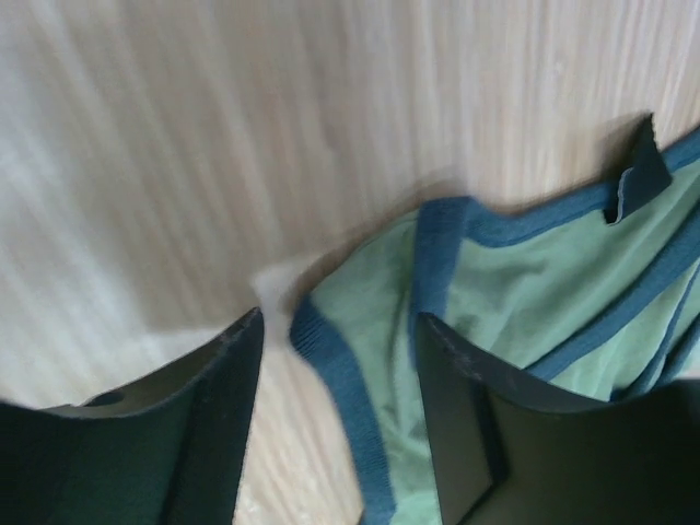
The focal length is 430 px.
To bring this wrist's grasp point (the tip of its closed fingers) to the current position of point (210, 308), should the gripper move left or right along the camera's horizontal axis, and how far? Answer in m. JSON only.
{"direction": "left", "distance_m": 0.043}

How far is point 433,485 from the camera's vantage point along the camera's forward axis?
0.852 feet

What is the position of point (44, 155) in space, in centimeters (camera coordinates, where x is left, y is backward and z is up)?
(7.5, -10.3, 2.7)

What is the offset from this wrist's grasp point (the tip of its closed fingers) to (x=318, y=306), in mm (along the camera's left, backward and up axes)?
(8, -8, 3)

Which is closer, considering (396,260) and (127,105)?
(127,105)

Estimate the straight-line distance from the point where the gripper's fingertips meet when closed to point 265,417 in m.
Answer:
0.06

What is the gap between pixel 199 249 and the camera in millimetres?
131

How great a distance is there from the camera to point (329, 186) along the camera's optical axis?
0.454 feet

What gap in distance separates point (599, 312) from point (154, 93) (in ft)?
0.79

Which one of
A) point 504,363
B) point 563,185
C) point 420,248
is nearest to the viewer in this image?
point 504,363

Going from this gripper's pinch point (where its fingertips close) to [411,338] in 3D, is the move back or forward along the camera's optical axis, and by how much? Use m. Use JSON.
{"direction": "forward", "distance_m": 0.030}

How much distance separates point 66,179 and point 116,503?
0.276ft

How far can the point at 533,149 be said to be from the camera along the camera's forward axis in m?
0.17

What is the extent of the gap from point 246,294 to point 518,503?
4.05 inches

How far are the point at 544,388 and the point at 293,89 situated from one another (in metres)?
0.10

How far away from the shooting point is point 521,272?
19.5 centimetres

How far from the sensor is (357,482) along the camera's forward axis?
0.23 metres

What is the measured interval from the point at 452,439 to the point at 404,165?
0.287 ft

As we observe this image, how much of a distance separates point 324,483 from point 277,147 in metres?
0.17

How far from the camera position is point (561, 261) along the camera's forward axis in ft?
0.67

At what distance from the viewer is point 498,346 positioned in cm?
21.5

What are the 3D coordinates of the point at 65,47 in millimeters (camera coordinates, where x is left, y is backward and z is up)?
(64, -95, 49)

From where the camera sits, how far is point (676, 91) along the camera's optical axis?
0.18 m

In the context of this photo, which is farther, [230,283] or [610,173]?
[610,173]

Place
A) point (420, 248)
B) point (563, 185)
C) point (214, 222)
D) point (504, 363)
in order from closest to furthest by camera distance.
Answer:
point (504, 363)
point (214, 222)
point (420, 248)
point (563, 185)

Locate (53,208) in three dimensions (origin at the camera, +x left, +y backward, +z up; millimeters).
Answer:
(77, -109, 15)
